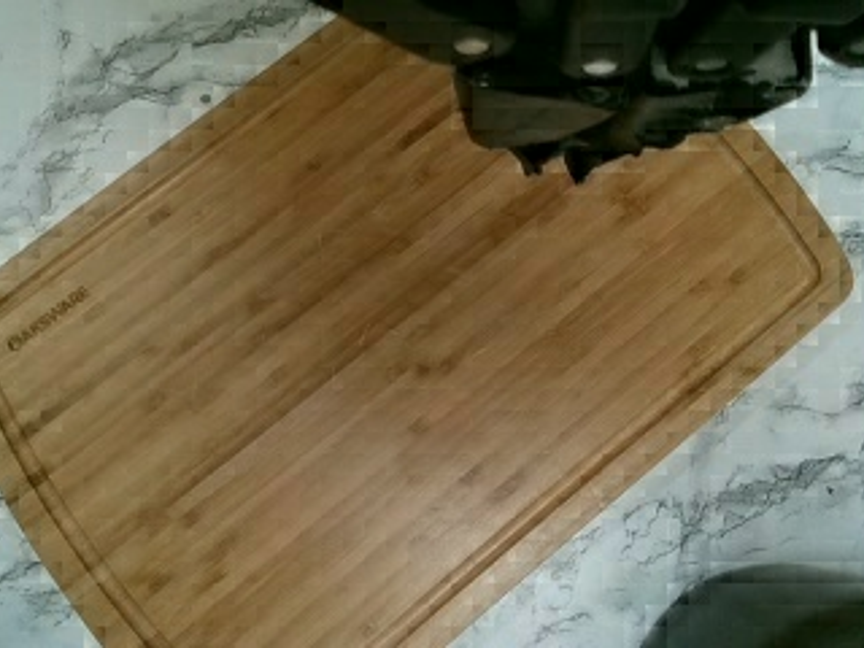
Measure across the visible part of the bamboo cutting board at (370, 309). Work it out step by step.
True size ≈ 29.5 cm
Opposite edges: (218, 107), (552, 551)
Size in pixels = √((552 − 218)² + (551 − 107)²) = 556 px
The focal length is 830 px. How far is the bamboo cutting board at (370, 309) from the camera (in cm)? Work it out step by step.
Distance = focal length × true size / size in pixels = 830 × 29.5 / 556 = 44.0 cm
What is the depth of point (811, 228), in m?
0.435
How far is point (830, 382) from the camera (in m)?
0.430
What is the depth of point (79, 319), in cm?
44.1
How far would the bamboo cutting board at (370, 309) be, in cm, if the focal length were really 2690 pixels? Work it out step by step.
Distance = focal length × true size / size in pixels = 2690 × 29.5 / 556 = 142.7 cm
